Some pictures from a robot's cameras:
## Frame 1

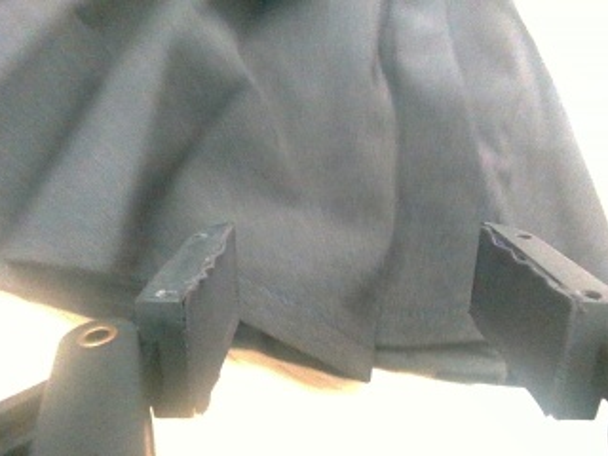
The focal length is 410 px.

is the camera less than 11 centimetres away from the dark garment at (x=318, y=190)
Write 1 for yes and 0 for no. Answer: 0
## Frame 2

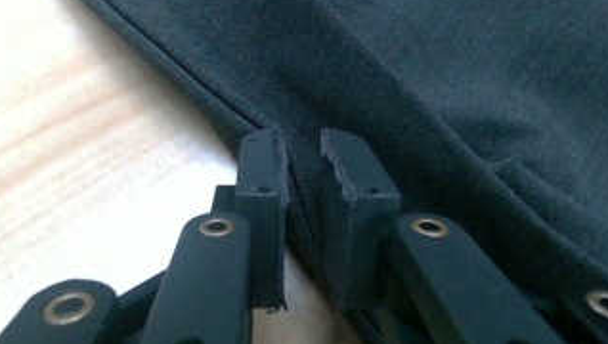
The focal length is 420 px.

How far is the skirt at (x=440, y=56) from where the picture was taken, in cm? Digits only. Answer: 14.6
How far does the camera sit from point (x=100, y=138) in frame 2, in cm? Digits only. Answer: 11.9
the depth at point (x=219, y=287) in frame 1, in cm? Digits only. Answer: 8.6
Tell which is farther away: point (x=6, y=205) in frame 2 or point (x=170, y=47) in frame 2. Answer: point (x=170, y=47) in frame 2
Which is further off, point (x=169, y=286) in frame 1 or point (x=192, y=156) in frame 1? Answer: point (x=192, y=156) in frame 1
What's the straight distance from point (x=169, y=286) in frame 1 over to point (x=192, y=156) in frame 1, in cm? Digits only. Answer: 12.0
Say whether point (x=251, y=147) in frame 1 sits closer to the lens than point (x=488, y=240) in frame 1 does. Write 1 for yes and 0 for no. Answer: 0
